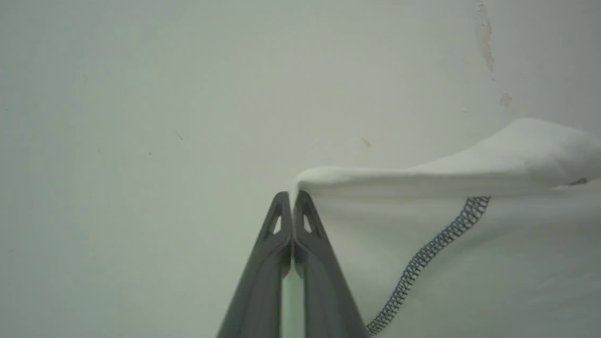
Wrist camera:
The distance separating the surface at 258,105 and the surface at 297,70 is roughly 6.8 cm.
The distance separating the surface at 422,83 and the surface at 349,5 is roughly 14.3 cm.
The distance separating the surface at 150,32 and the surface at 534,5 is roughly 52.0 cm.
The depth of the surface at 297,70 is 33.8 cm.
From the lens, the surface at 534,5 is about 35.7 cm away.
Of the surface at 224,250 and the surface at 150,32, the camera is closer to the surface at 224,250.
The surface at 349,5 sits 33.9 cm from the camera.
